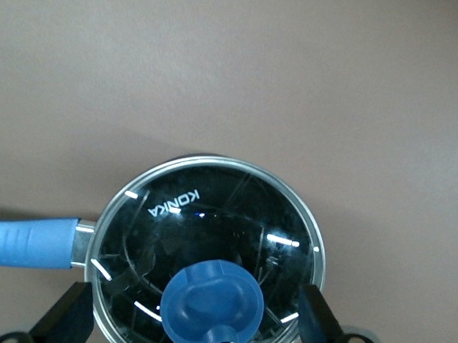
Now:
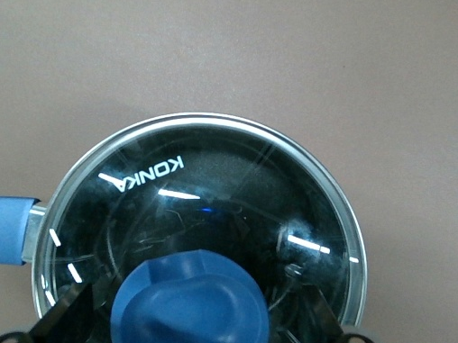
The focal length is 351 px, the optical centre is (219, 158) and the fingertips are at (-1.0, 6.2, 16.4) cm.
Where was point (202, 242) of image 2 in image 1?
[212, 247]
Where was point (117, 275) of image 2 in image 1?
[149, 274]
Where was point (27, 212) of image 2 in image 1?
[74, 229]
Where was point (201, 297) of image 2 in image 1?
[219, 290]
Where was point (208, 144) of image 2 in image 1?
[215, 178]
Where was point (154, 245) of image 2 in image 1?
[176, 250]
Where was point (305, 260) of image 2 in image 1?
[280, 253]
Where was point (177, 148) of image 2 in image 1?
[192, 182]
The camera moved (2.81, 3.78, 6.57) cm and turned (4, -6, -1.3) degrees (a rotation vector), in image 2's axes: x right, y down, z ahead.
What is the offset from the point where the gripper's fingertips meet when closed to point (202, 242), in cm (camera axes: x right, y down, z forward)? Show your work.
Same point in image 1: (212, 247)
Lens distortion: small
Corrected for the turn = (212, 247) rotated by (-4, 6, 1.3) degrees = (247, 274)
Parallax in x = 247 - 202 = 45 px
Pixels from centre = 247 - 219 = 28 px
Depth = (focal length * move right - pixels from centre * move ahead) / parallax = (351 * 2.81 - 28 * 6.57) / 45 = (986.31 - 183.96) / 45 = 802.35 / 45 = 17.8 cm
Right of the camera = (x - centre x) * depth / focal length = (202 - 219) * 17.8 / 351 = -0.9 cm
Down from the camera = (y - centre y) * depth / focal length = (242 - 158) * 17.8 / 351 = 4.3 cm
From the fingertips = (right, down, depth) - fingertips = (-0.9, 4.3, 17.8) - (-1.0, 6.2, 16.4) = (0.1, -1.9, 1.4) cm
Is that point where the fingertips would close? no
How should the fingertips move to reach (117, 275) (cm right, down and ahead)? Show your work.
Same point in image 1: (149, 274)
Lens distortion: small
Corrected for the turn = (149, 274) rotated by (-4, 6, 1.3) degrees = (182, 299)
Parallax in x = 182 - 117 = 65 px
Pixels from centre = 182 - 219 = -37 px
Depth = (focal length * move right - pixels from centre * move ahead) / parallax = (351 * 2.81 - (-37) * 6.57) / 65 = (986.31 - (-243.09)) / 65 = 1229.4 / 65 = 18.9 cm
Right of the camera = (x - centre x) * depth / focal length = (117 - 219) * 18.9 / 351 = -5.5 cm
Down from the camera = (y - centre y) * depth / focal length = (275 - 158) * 18.9 / 351 = 6.3 cm
From the fingertips = (right, down, depth) - fingertips = (-5.5, 6.3, 18.9) - (-1.0, 6.2, 16.4) = (-4.5, 0.1, 2.5) cm
Is that point where the fingertips would close? no
